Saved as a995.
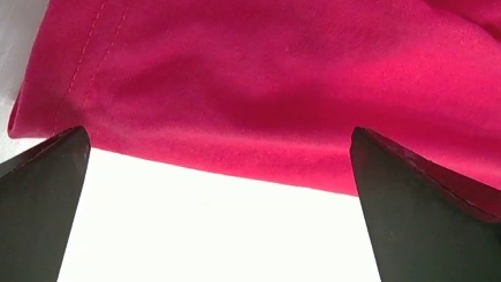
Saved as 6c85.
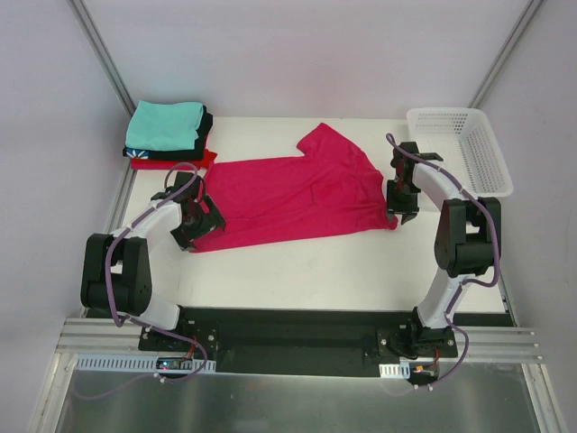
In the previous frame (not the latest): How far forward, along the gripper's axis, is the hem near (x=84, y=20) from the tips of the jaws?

0.012 m or so.

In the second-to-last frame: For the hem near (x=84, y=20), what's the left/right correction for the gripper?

Maybe 0.037 m left.

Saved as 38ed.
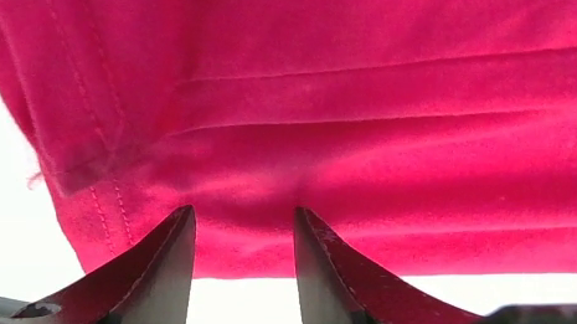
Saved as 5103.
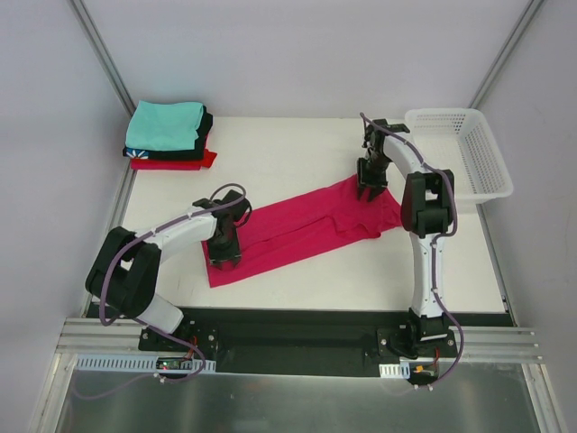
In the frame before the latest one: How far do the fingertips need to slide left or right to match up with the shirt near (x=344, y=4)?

Something like 0.023 m right.

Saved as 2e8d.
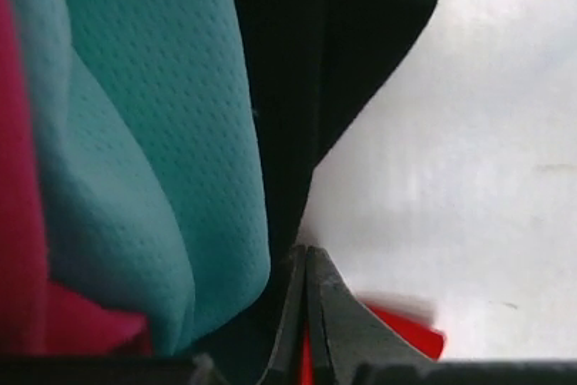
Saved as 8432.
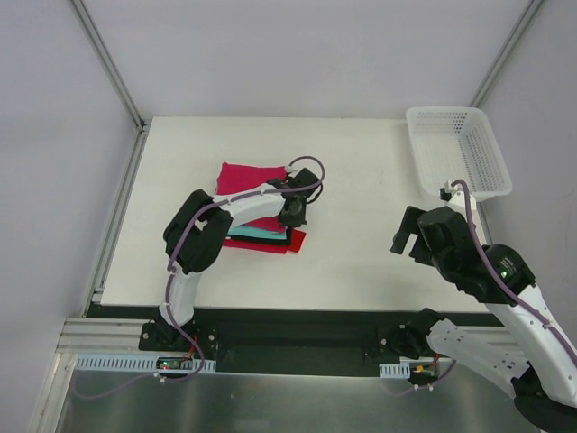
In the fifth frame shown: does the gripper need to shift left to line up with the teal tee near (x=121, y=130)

Yes

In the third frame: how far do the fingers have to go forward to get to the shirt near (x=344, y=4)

0.011 m along the approach axis.

